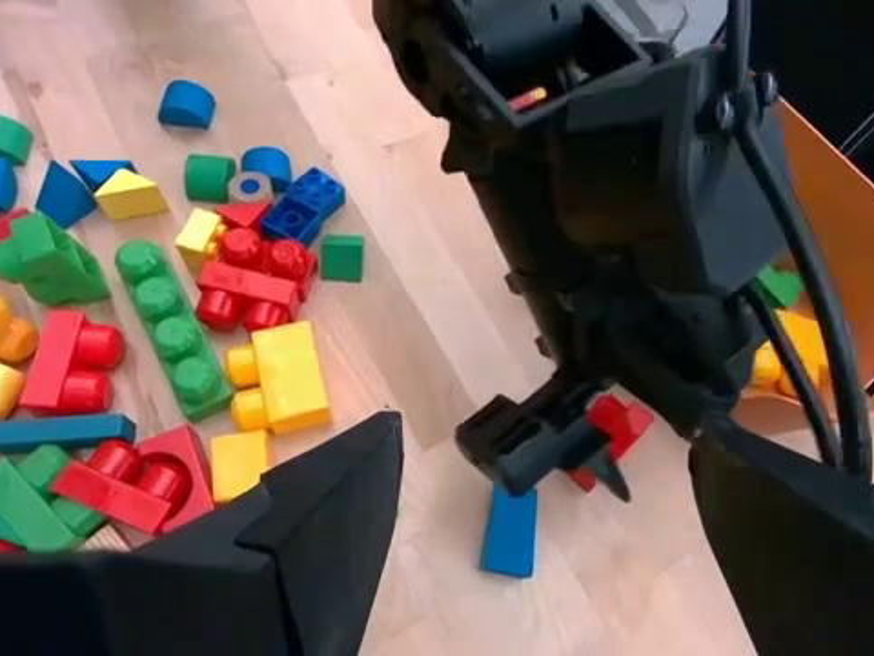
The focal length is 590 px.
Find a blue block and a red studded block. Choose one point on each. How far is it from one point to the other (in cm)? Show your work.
Blue block: at (512, 527), depth ≈ 37.1 cm
Red studded block: at (82, 345), depth ≈ 36.3 cm
Offset in the image plane ≈ 29.1 cm
Depth offset = 37.1 - 36.3 = 0.8 cm
Total distance = √(offset in the image plane² + depth offset²) = √(29.1² + 0.8²) = 29.1 cm
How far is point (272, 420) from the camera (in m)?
0.362
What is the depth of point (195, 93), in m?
0.470
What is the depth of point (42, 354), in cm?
35.0
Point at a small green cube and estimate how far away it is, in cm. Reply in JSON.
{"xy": [341, 246], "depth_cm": 43.7}
